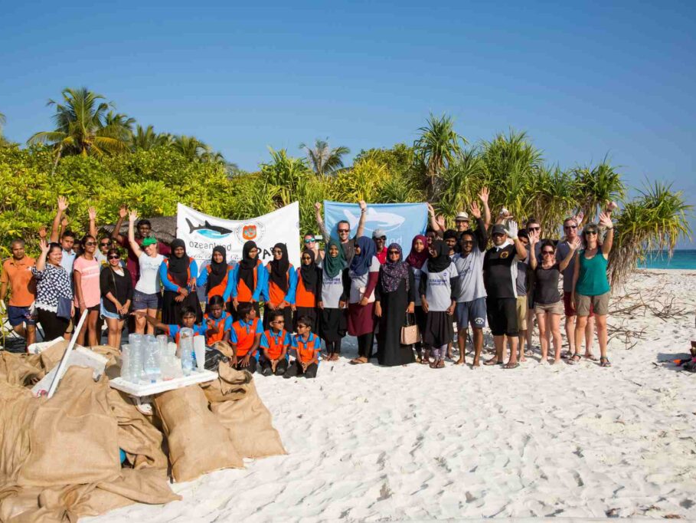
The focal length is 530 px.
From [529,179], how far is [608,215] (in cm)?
330

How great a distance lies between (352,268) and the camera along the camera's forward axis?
692 centimetres

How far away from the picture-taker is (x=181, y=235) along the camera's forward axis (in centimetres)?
828

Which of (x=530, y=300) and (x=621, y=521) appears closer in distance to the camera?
(x=621, y=521)

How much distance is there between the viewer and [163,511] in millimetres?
3160

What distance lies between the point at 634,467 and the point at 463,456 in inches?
44.5

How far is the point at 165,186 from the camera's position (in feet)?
44.2

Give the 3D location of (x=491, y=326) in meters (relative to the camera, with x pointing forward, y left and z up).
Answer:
(6.70, -1.79, -0.81)

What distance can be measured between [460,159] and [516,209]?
4.69 ft

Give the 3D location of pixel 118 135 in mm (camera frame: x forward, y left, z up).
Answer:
(26659, 11734, 6434)

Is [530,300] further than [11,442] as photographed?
Yes

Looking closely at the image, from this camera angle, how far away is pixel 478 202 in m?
9.79

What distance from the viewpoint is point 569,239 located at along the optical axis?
672 centimetres

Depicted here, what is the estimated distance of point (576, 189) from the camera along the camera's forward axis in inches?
356

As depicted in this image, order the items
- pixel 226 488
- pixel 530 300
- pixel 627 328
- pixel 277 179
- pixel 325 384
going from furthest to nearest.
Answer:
pixel 277 179 → pixel 627 328 → pixel 530 300 → pixel 325 384 → pixel 226 488

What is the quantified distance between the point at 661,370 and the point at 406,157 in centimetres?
2463

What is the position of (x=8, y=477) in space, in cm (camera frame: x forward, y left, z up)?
(325, 212, -135)

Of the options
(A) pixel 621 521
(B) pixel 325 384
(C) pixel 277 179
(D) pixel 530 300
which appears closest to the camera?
(A) pixel 621 521

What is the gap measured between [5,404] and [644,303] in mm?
9784

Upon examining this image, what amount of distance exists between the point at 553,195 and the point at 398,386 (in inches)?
202

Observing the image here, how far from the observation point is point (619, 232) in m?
8.42

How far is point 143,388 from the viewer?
3.68m

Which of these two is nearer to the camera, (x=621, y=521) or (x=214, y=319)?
(x=621, y=521)
